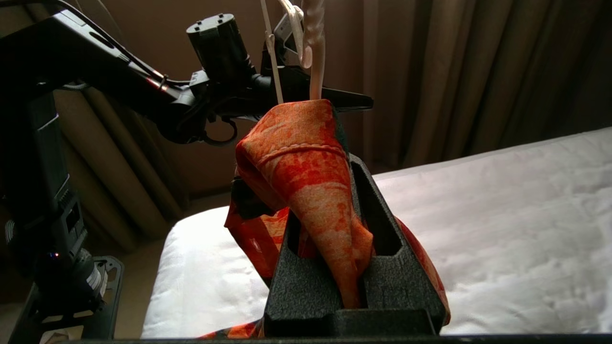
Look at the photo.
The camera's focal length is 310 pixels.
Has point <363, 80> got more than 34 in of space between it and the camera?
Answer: yes
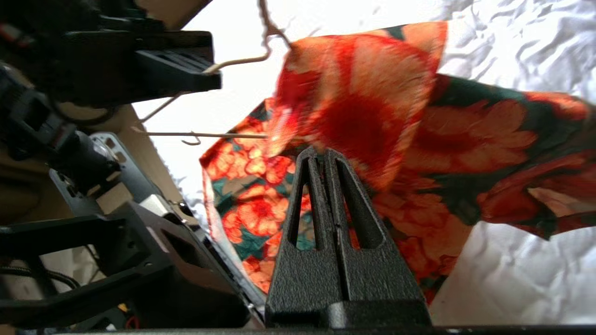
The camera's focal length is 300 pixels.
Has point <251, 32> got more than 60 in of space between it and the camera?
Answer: no
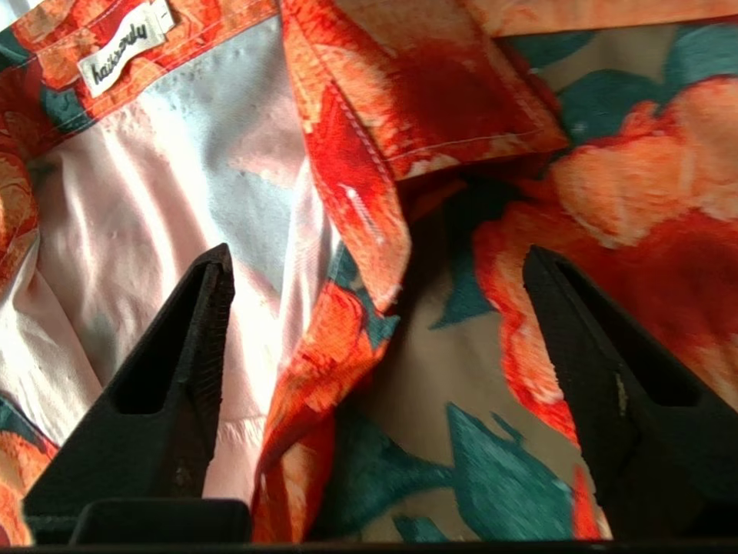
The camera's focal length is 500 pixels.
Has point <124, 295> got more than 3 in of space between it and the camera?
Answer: yes
